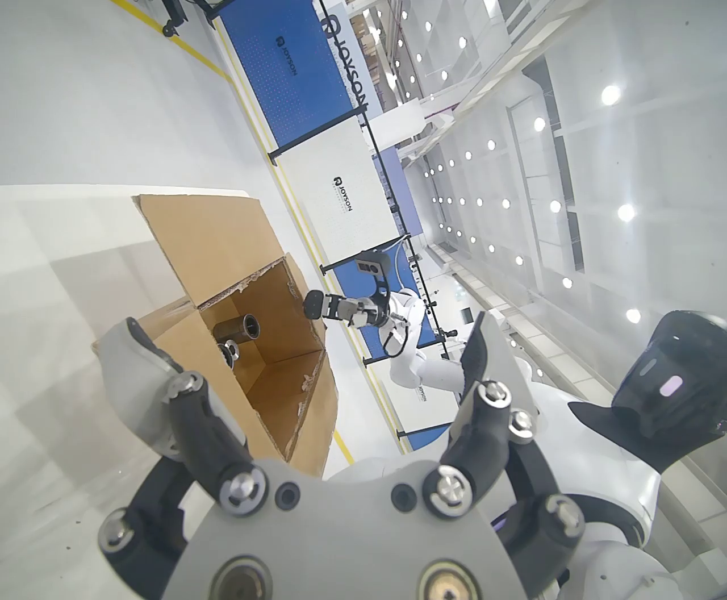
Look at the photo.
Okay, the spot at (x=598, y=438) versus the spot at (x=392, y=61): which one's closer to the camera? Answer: spot at (x=598, y=438)
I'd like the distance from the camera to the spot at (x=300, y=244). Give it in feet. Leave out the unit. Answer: 10.1
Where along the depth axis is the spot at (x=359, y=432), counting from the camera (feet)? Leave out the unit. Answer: 9.3
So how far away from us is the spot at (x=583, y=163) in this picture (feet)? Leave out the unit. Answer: 13.8
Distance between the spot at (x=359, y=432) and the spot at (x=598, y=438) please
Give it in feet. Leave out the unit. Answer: 8.8
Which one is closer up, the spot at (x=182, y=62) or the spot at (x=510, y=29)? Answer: spot at (x=182, y=62)
